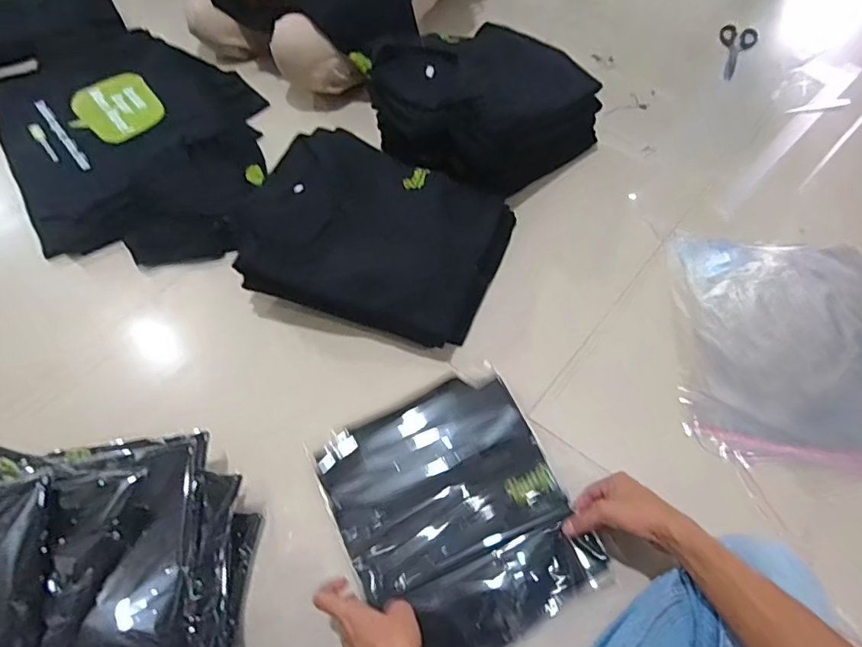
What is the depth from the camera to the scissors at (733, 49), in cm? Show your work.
Edge pixels: (756, 30), (723, 76)
Actual span across the view ≈ 12.8 cm
Span in pixels = √((756 - 723)² + (76 - 30)²) = 57 px
Focal length ≈ 520 px
Depth = focal length × actual span / span in pixels = 520 × 12.8 / 57 = 116.8 cm
